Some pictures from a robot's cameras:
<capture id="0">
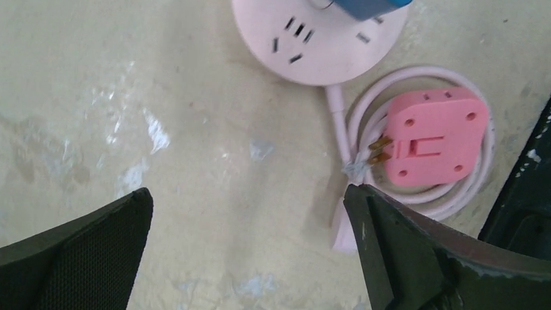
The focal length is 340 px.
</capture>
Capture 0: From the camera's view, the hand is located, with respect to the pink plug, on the left.
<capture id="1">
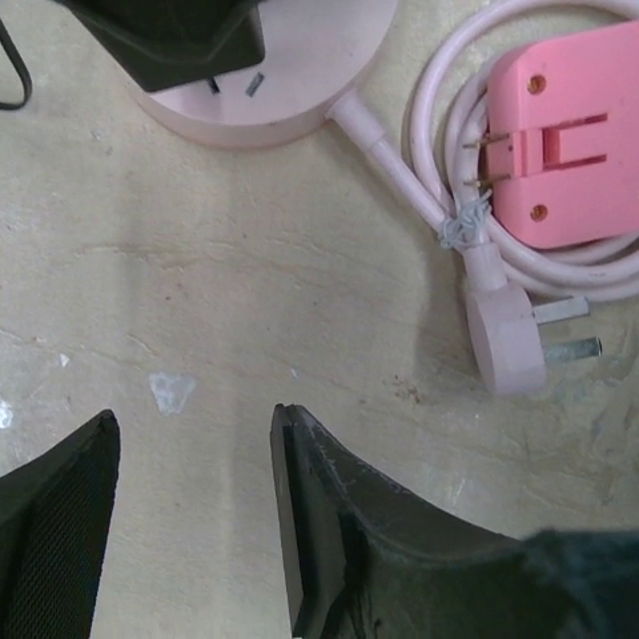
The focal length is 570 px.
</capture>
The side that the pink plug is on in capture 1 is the right.
